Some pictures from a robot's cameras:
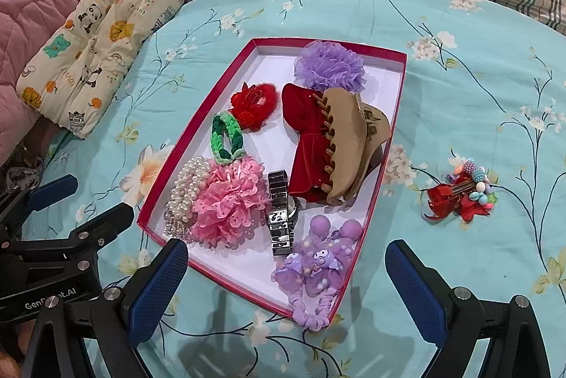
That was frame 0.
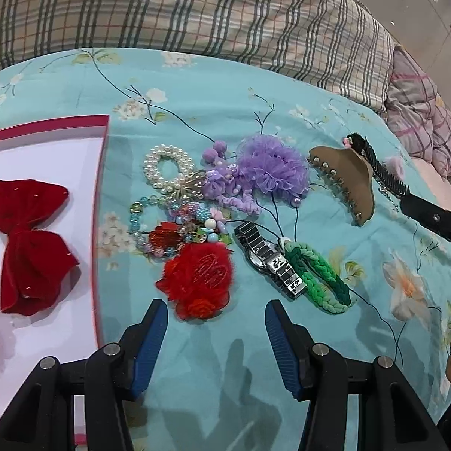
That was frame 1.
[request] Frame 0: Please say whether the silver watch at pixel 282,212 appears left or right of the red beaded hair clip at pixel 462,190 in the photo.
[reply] left
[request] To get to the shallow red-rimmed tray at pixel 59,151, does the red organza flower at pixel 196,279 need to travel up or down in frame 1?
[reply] up
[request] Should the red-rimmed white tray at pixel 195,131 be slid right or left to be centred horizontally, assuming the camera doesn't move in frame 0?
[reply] right
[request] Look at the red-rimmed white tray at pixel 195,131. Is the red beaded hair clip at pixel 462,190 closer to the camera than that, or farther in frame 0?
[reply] closer
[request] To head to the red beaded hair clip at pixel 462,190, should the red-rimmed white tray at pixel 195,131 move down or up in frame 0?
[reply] down
